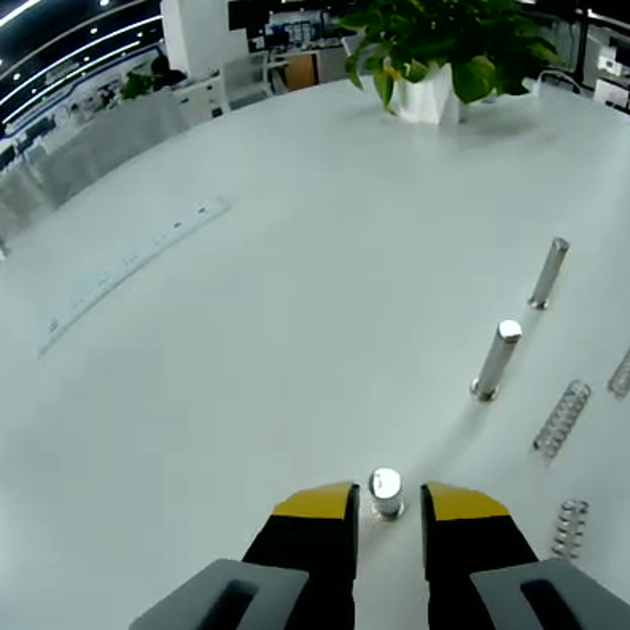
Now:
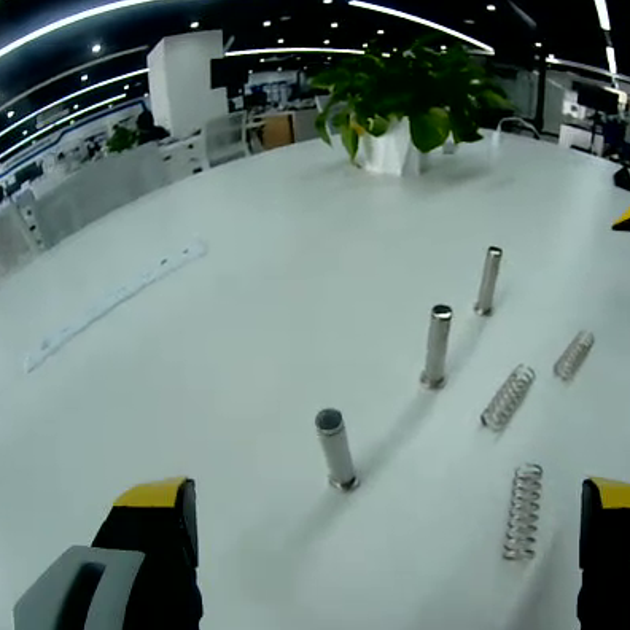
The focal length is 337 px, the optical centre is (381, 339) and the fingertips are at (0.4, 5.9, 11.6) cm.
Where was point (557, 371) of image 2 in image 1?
[611, 387]
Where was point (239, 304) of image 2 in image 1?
[265, 278]
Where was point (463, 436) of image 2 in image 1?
[515, 460]
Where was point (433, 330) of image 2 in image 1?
[496, 348]
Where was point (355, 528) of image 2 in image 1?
[402, 560]
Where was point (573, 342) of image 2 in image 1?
[628, 354]
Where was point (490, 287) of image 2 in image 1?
[550, 282]
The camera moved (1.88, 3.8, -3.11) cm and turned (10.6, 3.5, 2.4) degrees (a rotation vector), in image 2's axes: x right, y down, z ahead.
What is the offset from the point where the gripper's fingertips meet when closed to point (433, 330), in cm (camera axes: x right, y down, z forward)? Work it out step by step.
Match in image 1: (496, 348)
Lens distortion: small
Corrected for the turn = (496, 348) rotated by (-10.6, -3.5, -2.4) degrees = (477, 406)
Shift in y = 406 - 330 = 76 px
Pixels from centre = 406 - 339 = 67 px
Depth = (focal length * move down - pixels from centre * move ahead) / shift = (337 * 3.8 - 67 * (-3.11)) / 76 = (1280.6 - (-208.37)) / 76 = 1488.97 / 76 = 19.6 cm
Right of the camera = (x - centre x) * depth / focal length = (433 - 381) * 19.6 / 337 = 3.0 cm
Down from the camera = (y - centre y) * depth / focal length = (330 - 339) * 19.6 / 337 = -0.5 cm
From the fingertips = (right, down, depth) - fingertips = (3.0, -0.5, 19.6) - (0.4, 5.9, 11.6) = (2.6, -6.4, 8.0) cm
Between the fingers? no
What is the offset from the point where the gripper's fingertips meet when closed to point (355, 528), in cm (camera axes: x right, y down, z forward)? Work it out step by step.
Match in image 1: (402, 560)
Lens distortion: too large to triangulate
Depth by eye ~ 15.0 cm
Right of the camera ~ -1.3 cm
Down from the camera ~ 9.5 cm
From the fingertips = (right, down, depth) - fingertips = (-1.3, 9.5, 15.0) - (0.4, 5.9, 11.6) = (-1.7, 3.6, 3.4) cm
Between the fingers? no
